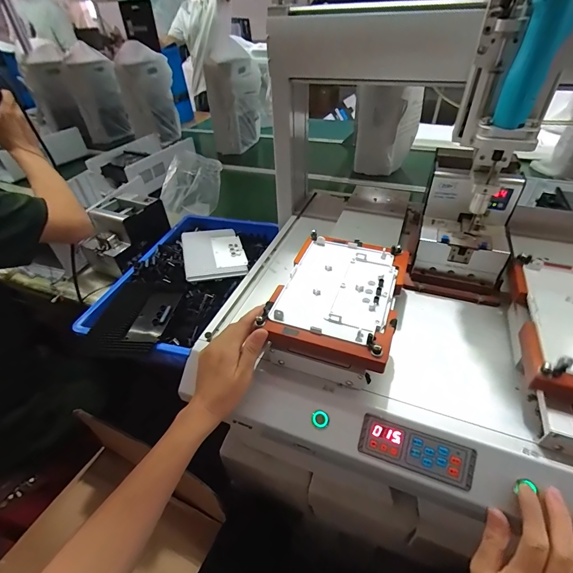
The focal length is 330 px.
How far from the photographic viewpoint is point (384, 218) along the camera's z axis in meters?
0.632

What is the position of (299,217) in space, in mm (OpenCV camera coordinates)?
(28, -151, 709)

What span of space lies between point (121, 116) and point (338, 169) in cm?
127.0

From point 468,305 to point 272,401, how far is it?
32.5 centimetres

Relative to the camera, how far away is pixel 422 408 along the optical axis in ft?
1.247

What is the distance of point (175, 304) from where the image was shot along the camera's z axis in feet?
2.048

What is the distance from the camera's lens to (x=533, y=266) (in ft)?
1.475

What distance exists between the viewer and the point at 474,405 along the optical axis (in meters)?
0.380

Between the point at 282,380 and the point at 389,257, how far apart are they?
0.236m

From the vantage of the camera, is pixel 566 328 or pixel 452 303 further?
pixel 452 303

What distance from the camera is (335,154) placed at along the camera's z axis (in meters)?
1.431

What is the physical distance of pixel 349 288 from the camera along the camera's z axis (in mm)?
440

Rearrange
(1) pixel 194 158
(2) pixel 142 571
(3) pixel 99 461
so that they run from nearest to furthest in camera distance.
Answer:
(2) pixel 142 571
(3) pixel 99 461
(1) pixel 194 158

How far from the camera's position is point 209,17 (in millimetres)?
1881

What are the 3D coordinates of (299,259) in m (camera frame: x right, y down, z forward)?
(0.019, -0.041, 0.493)

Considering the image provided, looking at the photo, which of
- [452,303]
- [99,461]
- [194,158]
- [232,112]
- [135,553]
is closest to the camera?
[135,553]

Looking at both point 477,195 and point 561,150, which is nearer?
point 477,195

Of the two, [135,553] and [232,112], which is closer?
[135,553]

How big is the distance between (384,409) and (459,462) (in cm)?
8.8

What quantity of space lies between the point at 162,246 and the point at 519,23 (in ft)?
2.365

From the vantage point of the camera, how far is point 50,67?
1740 millimetres

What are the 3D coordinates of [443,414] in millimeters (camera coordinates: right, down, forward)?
(180, 147, 374)

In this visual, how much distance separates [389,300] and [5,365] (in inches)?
41.55
